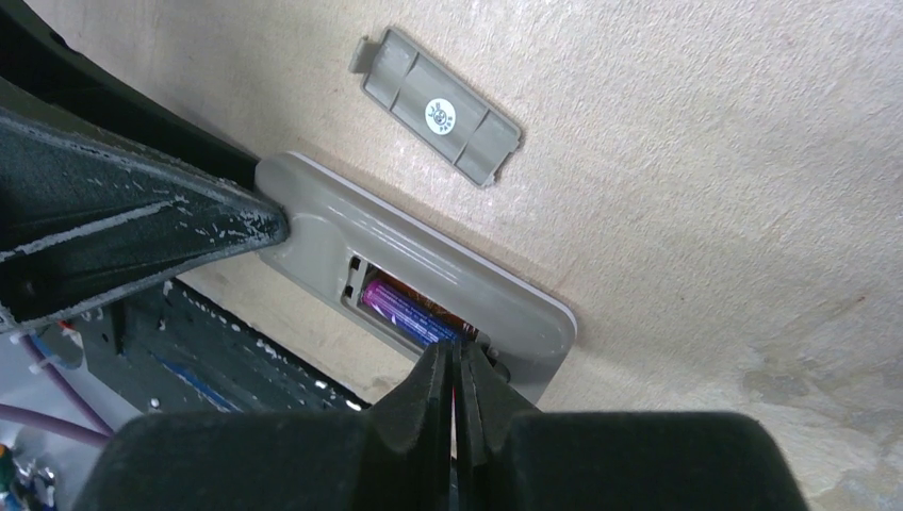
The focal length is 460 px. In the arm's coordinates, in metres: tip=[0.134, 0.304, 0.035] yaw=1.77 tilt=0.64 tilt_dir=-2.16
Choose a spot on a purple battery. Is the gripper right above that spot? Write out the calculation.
Purple battery: pixel (387, 300)
Where the gripper would land: (465, 332)
Offset right in the image ~ -0.028 m
Offset up in the image ~ 0.007 m
Image right, in the arm's axes = (cos(yaw), sin(yaw)) = (cos(1.77), sin(1.77)) = (-0.198, 0.980)
Image up, in the arm's axes = (-sin(yaw), cos(yaw)) = (-0.980, -0.198)
Move = offset right * image right + offset up * image up = -0.028 * (-0.198, 0.980) + 0.007 * (-0.980, -0.198) = (-0.001, -0.029) m
New position = tip + move = (0.134, 0.304) + (-0.001, -0.029) = (0.133, 0.275) m
Length of the move = sqrt((-0.001)**2 + (-0.029)**2) = 0.029 m
Lined up (within 0.02 m)? 0.029 >= 0.02, so no
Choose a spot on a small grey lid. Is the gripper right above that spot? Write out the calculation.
Small grey lid: pixel (409, 82)
Where the gripper would land: (465, 332)
Offset right in the image ~ -0.027 m
Offset up in the image ~ 0.078 m
Image right, in the arm's axes = (cos(yaw), sin(yaw)) = (cos(1.77), sin(1.77)) = (-0.198, 0.980)
Image up, in the arm's axes = (-sin(yaw), cos(yaw)) = (-0.980, -0.198)
Move = offset right * image right + offset up * image up = -0.027 * (-0.198, 0.980) + 0.078 * (-0.980, -0.198) = (-0.071, -0.042) m
New position = tip + move = (0.134, 0.304) + (-0.071, -0.042) = (0.063, 0.262) m
Length of the move = sqrt((-0.071)**2 + (-0.042)**2) = 0.082 m
Lined up (within 0.02 m)? 0.082 >= 0.02, so no
